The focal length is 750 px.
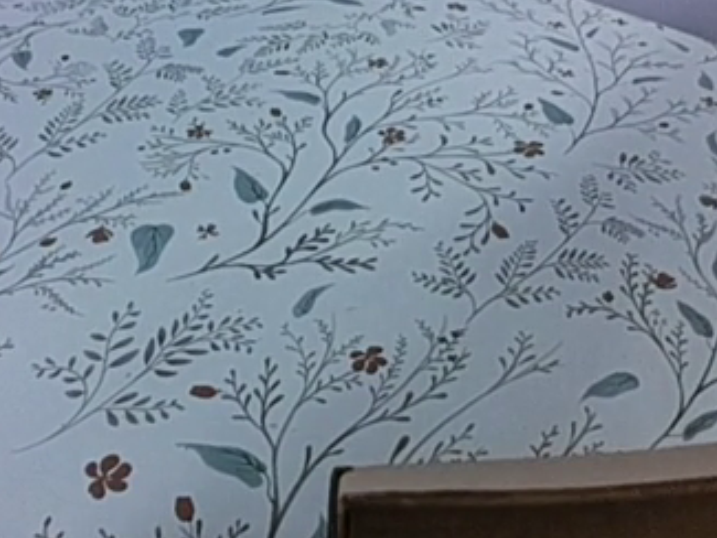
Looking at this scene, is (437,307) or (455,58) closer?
(437,307)

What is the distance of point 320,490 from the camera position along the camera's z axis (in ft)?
0.78

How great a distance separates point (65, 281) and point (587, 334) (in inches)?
8.63

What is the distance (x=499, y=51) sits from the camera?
49.9cm

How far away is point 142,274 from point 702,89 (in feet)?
1.29

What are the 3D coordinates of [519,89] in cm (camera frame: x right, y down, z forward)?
(10.2, -11.2, 45.8)

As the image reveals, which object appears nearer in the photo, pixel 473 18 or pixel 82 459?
pixel 82 459

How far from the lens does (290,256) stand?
326mm

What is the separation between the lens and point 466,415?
0.27 meters

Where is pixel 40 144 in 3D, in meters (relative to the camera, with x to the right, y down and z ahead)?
(-0.174, -0.066, 0.383)

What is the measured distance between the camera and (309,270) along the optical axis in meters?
0.32

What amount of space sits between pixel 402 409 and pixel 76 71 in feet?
1.04

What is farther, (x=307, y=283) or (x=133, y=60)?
(x=133, y=60)

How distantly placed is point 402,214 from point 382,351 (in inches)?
3.47

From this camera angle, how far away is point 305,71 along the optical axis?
45.9cm

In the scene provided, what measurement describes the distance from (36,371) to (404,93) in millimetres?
274

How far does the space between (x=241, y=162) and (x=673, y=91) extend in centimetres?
29.9

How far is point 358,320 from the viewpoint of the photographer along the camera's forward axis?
0.30 metres

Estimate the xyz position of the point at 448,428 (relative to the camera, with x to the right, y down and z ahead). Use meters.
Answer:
(0.032, 0.057, 0.260)

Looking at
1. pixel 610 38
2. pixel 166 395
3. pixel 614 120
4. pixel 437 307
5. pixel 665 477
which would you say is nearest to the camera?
pixel 665 477

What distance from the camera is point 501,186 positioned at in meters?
0.38

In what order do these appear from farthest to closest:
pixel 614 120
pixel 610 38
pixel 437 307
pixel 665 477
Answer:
pixel 610 38, pixel 614 120, pixel 437 307, pixel 665 477

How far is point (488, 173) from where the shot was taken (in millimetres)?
383
